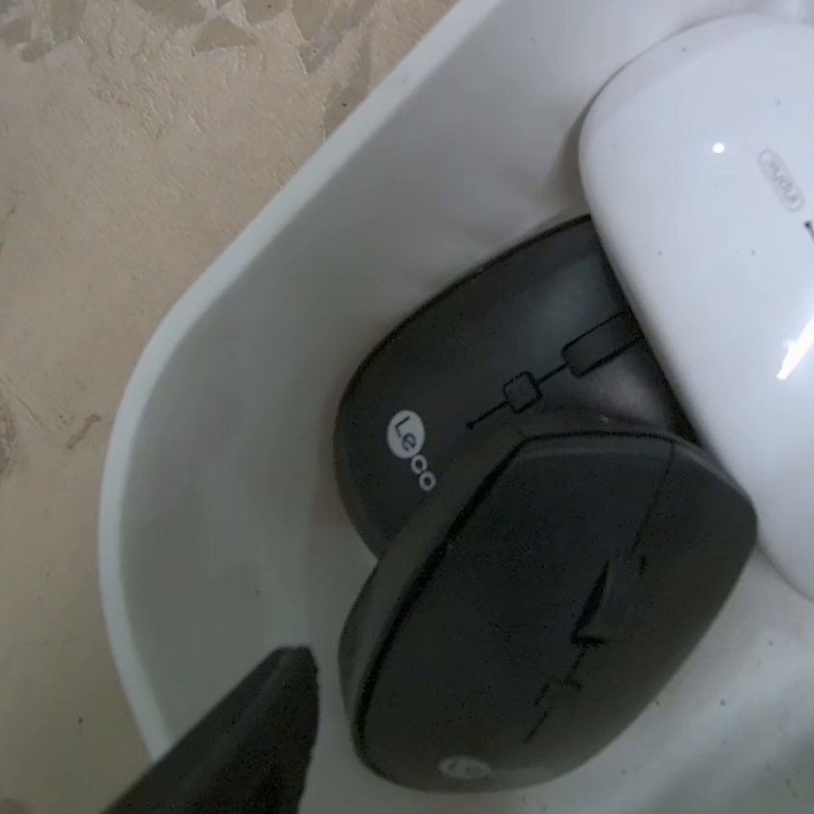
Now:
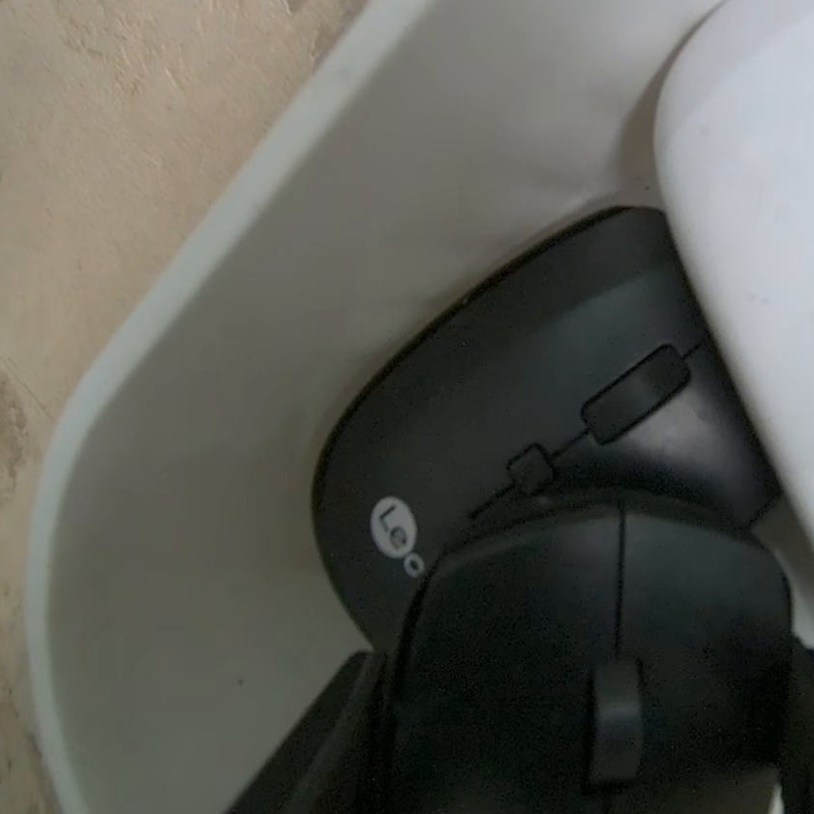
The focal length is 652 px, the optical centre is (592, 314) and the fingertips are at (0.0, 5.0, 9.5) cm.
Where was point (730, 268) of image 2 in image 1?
[636, 235]
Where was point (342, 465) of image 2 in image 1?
[367, 389]
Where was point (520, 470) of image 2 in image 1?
[512, 391]
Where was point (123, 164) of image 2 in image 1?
[141, 194]
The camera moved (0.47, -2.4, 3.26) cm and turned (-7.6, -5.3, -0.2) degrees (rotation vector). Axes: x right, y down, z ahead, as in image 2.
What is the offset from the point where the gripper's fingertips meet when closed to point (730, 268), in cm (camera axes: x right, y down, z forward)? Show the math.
Match in image 1: (636, 235)
Lens distortion: small
With the camera's turn undone = (636, 235) rotated by (7.6, 5.3, 0.2) degrees = (700, 144)
Disparity in y = 144 - 268 = -124 px
Pixels from centre = 144 - 314 = -170 px
Depth = (focal length · move down - pixels from centre · move ahead) / disparity = (652 · (-2.4) - (-170) · 3.26) / (-124) = (-1564.8 - (-554.2)) / (-124) = -1010.6 / (-124) = 8.2 cm
Right of the camera = (x - centre x) · depth / focal length = (730 - 592) · 8.2 / 652 = 1.7 cm
Down from the camera = (y - centre y) · depth / focal length = (268 - 314) · 8.2 / 652 = -0.6 cm
Offset = (right, down, depth) - fingertips = (1.7, -0.6, 8.2) - (0.0, 5.0, 9.5) = (1.7, -5.6, -1.3) cm
Between the fingers? no
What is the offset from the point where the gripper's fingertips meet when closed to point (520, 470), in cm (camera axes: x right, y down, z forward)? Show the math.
Match in image 1: (512, 391)
Lens distortion: small
With the camera's turn undone = (512, 391) rotated by (7.6, 5.3, 0.2) degrees = (573, 304)
Disparity in y = 304 - 470 = -166 px
Pixels from centre = 304 - 314 = -10 px
Depth = (focal length · move down - pixels from centre · move ahead) / disparity = (652 · (-2.4) - (-10) · 3.26) / (-166) = (-1564.8 - (-32.6)) / (-166) = -1532.2 / (-166) = 9.2 cm
Right of the camera = (x - centre x) · depth / focal length = (520 - 592) · 9.2 / 652 = -1.0 cm
Down from the camera = (y - centre y) · depth / focal length = (470 - 314) · 9.2 / 652 = 2.2 cm
Offset = (right, down, depth) - fingertips = (-1.0, 2.2, 9.2) - (0.0, 5.0, 9.5) = (-1.0, -2.8, -0.3) cm
Between the fingers? no
